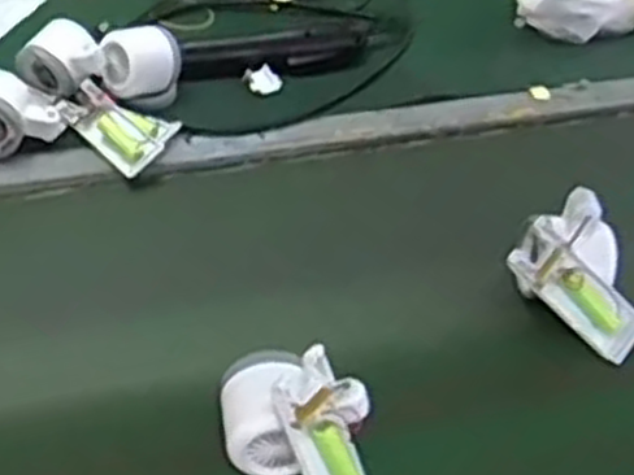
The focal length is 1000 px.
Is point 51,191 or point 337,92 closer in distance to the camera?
point 51,191

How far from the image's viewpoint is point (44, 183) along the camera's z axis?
2.624ft

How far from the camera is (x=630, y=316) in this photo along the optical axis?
714 mm

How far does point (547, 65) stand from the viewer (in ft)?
3.404

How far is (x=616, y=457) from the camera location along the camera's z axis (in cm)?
67.1

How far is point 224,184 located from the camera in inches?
33.03

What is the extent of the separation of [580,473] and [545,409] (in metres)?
0.047

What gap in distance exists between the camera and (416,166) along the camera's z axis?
33.60 inches

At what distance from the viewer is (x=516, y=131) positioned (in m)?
0.904

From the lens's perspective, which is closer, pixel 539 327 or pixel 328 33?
pixel 539 327

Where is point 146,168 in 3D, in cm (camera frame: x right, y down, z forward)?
(-14.0, -5.7, 81.5)

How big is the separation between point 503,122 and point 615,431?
0.322 meters

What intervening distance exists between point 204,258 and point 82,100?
192 millimetres

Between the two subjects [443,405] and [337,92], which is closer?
[443,405]

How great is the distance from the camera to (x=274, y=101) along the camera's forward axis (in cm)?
90.3

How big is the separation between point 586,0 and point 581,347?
1.424 feet

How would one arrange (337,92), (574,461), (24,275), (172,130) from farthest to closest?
(337,92) → (172,130) → (24,275) → (574,461)

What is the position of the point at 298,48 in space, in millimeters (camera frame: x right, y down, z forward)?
(-18, -177, 937)

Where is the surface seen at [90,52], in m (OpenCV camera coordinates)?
(-0.193, -0.158, 0.834)

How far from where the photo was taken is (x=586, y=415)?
691mm

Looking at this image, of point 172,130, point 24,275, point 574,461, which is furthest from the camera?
point 172,130

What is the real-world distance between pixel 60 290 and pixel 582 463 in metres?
0.384

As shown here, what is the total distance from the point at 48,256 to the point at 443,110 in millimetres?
370
